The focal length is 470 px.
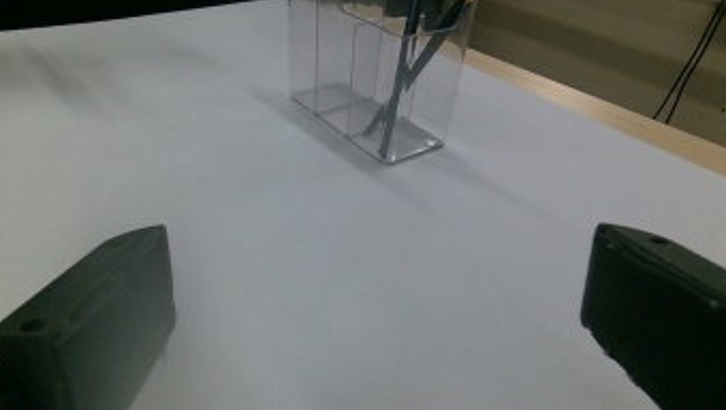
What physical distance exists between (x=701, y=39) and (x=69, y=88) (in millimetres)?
1386

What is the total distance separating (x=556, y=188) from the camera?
0.999ft

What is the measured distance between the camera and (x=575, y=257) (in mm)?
252

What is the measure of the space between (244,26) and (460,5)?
0.323m

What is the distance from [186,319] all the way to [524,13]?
5.102 ft

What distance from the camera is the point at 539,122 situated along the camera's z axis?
37.7 centimetres

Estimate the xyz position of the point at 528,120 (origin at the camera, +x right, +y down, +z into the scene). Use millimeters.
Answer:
(131, -67, 380)

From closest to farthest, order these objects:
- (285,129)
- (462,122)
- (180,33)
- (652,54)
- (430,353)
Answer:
(430,353) → (285,129) → (462,122) → (180,33) → (652,54)

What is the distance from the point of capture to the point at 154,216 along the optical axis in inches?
9.82

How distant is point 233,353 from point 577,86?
1501mm

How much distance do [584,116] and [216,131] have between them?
296 mm

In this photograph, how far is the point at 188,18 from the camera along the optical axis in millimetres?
533

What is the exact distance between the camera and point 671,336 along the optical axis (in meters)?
0.075

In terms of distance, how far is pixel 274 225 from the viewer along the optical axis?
253 millimetres

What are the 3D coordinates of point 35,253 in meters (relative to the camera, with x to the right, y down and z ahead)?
(-0.163, 0.024, 0.220)

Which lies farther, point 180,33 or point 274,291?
point 180,33

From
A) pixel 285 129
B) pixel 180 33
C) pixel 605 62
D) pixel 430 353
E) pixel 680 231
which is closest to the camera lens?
pixel 430 353

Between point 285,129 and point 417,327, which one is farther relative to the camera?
point 285,129

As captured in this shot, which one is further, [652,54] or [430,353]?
[652,54]

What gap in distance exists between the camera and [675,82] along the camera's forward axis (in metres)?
1.258

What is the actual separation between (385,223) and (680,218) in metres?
0.180

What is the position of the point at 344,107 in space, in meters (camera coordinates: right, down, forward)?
(-0.013, -0.067, 0.322)

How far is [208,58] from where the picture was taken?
0.438 metres
